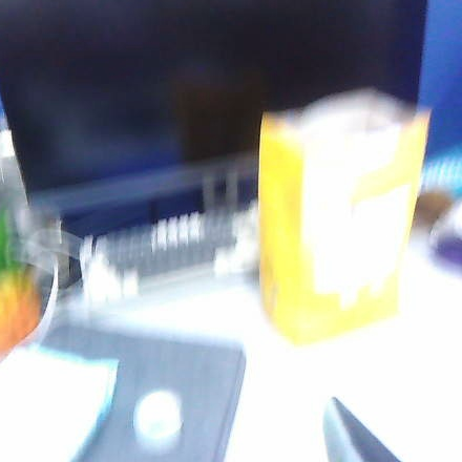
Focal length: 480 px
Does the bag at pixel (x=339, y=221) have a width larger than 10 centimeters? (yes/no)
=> yes
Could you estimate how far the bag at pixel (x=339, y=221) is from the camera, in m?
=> 0.49 meters
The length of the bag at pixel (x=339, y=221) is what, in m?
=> 0.29 meters
